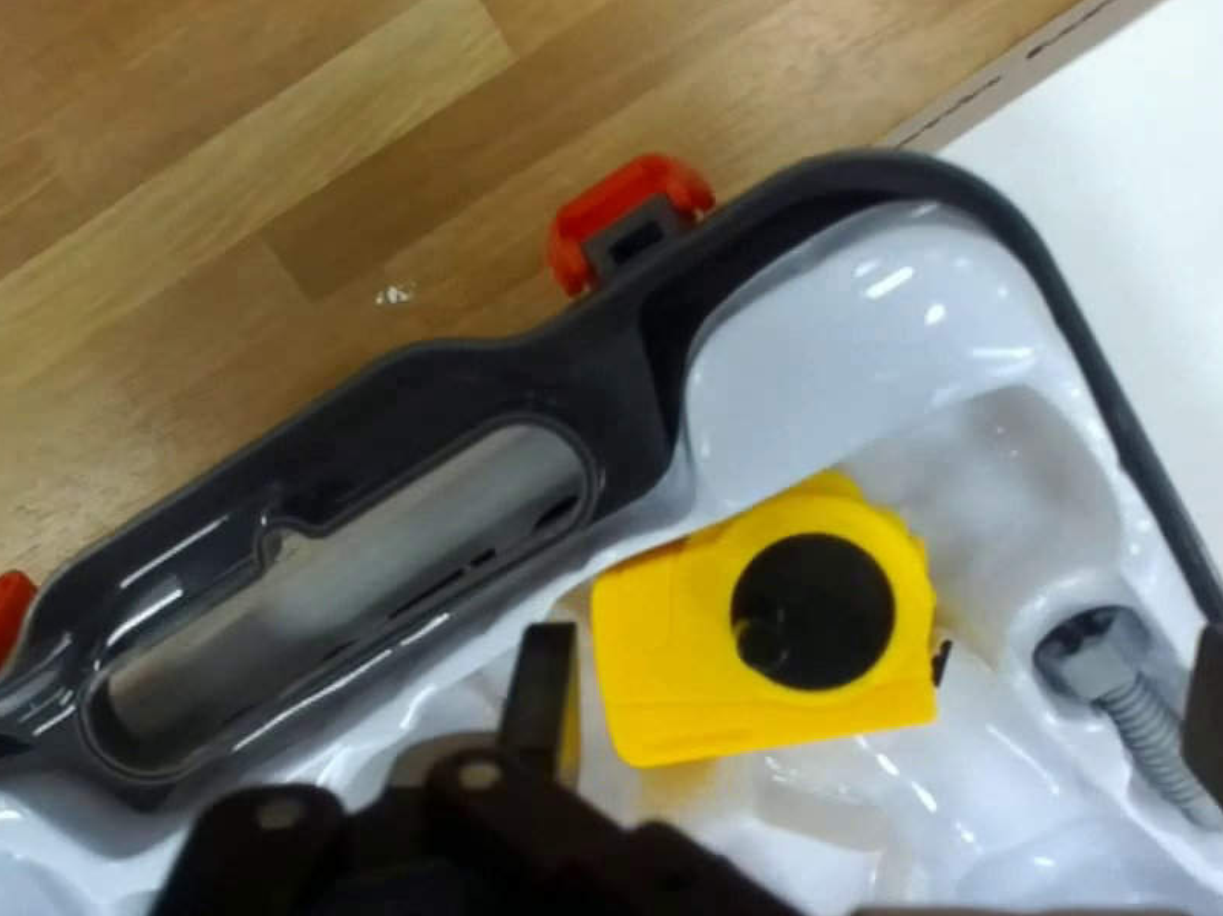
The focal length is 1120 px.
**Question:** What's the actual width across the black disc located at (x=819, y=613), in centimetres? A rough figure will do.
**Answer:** 3

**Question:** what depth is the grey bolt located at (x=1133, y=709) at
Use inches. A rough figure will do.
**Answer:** 8

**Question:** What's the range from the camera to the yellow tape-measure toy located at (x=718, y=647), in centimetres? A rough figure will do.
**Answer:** 20

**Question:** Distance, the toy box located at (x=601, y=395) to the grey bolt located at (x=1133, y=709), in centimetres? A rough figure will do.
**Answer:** 11

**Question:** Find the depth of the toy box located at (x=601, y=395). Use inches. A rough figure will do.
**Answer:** 7

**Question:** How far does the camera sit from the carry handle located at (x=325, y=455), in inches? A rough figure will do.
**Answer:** 7

